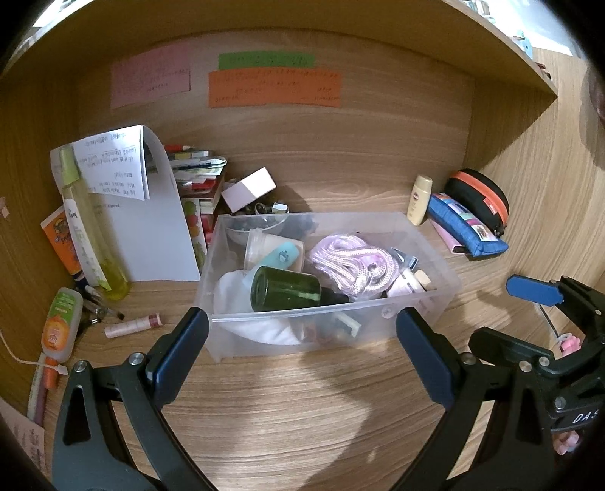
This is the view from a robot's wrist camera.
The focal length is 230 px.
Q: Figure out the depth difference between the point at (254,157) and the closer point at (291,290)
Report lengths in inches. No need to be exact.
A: About 6 inches
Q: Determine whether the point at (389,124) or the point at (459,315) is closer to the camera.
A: The point at (459,315)
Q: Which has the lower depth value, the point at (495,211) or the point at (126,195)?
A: The point at (126,195)
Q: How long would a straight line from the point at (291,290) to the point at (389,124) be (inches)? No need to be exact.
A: About 14 inches
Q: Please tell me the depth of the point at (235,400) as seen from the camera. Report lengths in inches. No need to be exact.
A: About 7 inches
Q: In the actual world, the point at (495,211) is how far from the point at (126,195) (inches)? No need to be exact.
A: About 21 inches
